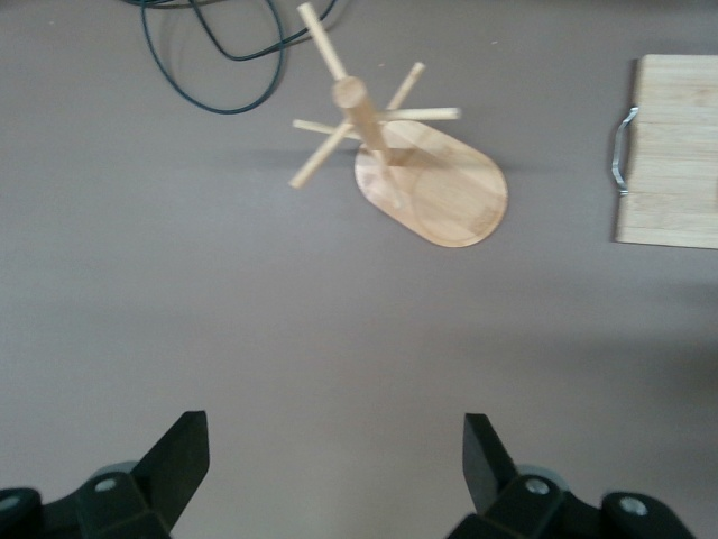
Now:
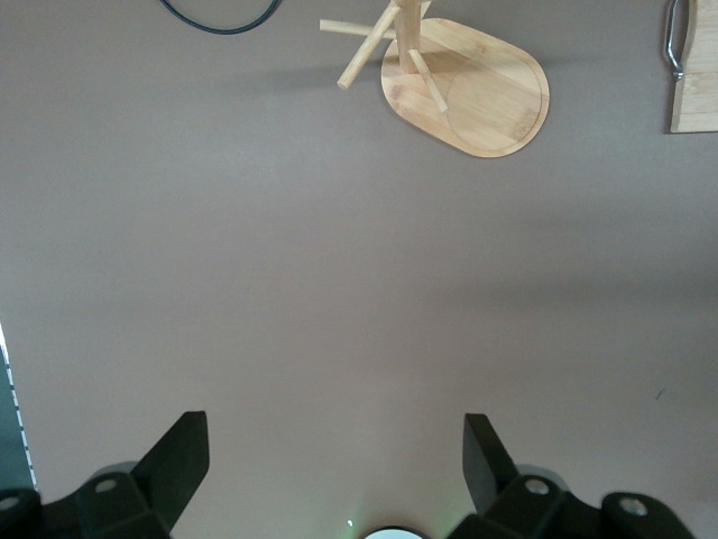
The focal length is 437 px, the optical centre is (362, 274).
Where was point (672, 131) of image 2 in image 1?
[617, 241]
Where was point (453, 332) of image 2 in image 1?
[405, 410]
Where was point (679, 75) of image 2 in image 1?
[623, 192]
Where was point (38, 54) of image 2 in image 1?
[52, 114]
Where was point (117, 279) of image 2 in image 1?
[90, 323]
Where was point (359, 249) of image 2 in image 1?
[322, 320]
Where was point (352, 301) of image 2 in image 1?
[311, 369]
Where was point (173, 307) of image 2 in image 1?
[139, 356]
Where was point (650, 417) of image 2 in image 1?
hidden
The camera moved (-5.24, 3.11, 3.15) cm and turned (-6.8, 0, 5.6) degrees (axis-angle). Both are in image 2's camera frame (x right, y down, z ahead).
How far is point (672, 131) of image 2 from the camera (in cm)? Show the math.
In image 1: (617, 241)
Lens distortion: small
Corrected for the turn = (617, 241) rotated by (6.8, 0, -5.6) degrees = (615, 163)
Shift in x = 615 - 672 = -57 px
Pixels from centre = 615 - 362 = 253 px
Depth = (focal length * move right - pixels from centre * move ahead) / shift = (437 * (-5.24) - 253 * 3.15) / (-57) = (-2289.88 - 796.95) / (-57) = -3086.83 / (-57) = 54.2 cm
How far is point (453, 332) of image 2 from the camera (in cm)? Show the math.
In image 1: (405, 410)
Lens distortion: small
Corrected for the turn = (405, 410) rotated by (6.8, 0, -5.6) degrees = (414, 350)
Shift in x = 414 - 453 = -39 px
Pixels from centre = 414 - 362 = 52 px
Depth = (focal length * move right - pixels from centre * move ahead) / shift = (437 * (-5.24) - 52 * 3.15) / (-39) = (-2289.88 - 163.8) / (-39) = -2453.68 / (-39) = 62.9 cm
